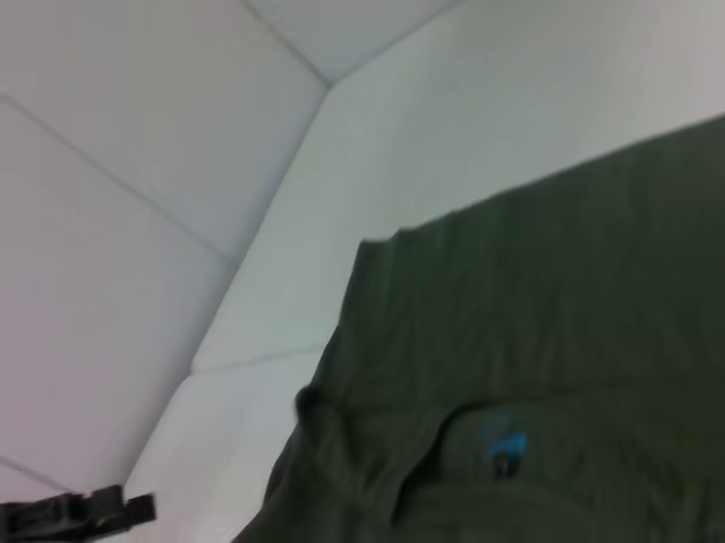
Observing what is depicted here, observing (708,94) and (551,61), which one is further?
(551,61)

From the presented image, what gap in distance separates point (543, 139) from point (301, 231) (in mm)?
404

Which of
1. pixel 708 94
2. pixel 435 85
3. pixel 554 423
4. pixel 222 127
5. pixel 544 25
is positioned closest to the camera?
pixel 554 423

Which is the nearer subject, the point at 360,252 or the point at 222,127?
the point at 360,252

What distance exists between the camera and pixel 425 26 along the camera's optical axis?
3.471ft

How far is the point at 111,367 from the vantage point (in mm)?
925

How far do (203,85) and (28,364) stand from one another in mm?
495

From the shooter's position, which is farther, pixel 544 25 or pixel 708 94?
pixel 544 25

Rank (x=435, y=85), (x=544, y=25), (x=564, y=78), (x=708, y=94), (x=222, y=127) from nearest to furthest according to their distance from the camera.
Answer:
(x=708, y=94) → (x=564, y=78) → (x=544, y=25) → (x=435, y=85) → (x=222, y=127)

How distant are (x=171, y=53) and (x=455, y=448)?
0.828 meters

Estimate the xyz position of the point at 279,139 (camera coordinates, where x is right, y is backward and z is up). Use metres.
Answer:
(-0.152, -1.160, 0.227)

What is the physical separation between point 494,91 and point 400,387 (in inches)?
14.72

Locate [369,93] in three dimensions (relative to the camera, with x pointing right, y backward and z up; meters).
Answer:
(0.001, -1.068, 0.281)

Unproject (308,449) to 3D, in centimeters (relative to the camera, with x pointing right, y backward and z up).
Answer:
(-5.3, -59.9, -15.3)

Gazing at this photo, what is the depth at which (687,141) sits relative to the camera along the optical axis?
1.603ft

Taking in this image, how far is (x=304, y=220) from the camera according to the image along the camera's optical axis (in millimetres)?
961

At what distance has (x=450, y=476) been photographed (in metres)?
0.461

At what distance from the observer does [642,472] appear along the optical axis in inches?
14.27

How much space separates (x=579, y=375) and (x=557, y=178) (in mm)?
203

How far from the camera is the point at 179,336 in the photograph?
0.992m

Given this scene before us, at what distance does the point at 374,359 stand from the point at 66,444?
0.489 meters

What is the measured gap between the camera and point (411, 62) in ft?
3.315

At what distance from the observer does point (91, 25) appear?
0.986m
